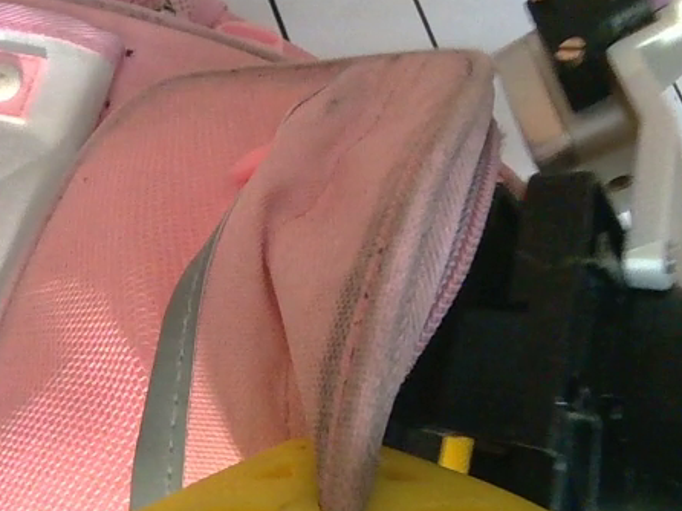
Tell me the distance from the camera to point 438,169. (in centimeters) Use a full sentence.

The depth of point 438,169 is 8.5 cm.

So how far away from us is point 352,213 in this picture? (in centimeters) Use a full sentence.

Point 352,213 appears at a camera distance of 9.4 cm.

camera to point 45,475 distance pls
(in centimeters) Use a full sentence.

The z-distance from the camera to point 45,475 is 15.8 cm.

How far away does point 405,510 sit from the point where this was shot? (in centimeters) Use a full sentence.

The distance from the camera to point 405,510 comes out to 7.2 cm.

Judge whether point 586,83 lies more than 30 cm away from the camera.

nope

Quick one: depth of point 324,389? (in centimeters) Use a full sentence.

Along the camera's viewing axis, point 324,389 is 7.8 cm out.

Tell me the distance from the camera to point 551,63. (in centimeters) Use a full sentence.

The camera sees point 551,63 at a depth of 13.7 cm.

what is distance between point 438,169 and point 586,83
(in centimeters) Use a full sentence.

The Euclidean distance from point 438,169 to point 586,83 measures 6.7 cm.

